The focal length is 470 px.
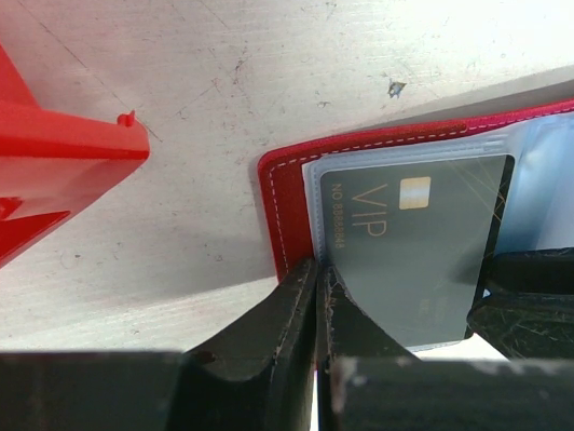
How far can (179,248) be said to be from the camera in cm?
13.4

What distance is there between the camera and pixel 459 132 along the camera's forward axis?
129mm

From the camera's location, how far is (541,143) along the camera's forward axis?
0.136 metres

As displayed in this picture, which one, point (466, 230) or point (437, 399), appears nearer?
point (437, 399)

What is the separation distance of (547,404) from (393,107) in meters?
0.105

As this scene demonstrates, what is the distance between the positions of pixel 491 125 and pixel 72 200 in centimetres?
11.0

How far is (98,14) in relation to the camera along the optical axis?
92 mm

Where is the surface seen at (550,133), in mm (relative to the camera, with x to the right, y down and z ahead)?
(81, -25, 135)

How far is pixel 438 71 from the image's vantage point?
122mm

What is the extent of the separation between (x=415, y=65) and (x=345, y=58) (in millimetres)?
20

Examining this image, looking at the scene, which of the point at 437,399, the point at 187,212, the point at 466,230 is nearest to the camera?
the point at 437,399

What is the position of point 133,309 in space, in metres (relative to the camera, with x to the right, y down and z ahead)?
(-0.045, 0.028, 0.143)

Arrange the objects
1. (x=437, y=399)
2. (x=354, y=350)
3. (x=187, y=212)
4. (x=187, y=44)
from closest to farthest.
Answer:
1. (x=437, y=399)
2. (x=354, y=350)
3. (x=187, y=44)
4. (x=187, y=212)

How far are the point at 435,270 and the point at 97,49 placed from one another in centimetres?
11.7

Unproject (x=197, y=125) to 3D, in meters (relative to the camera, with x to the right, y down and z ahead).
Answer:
(-0.021, -0.021, 0.112)

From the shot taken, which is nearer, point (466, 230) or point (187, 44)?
point (187, 44)

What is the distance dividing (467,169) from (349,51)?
53 millimetres

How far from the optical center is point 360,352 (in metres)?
0.077

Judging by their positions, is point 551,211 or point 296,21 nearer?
point 296,21

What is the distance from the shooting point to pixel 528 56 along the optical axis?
0.128 meters

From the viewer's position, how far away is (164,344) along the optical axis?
0.157 metres

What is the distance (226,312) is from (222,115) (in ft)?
0.233

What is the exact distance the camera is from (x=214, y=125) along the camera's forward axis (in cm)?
11.3
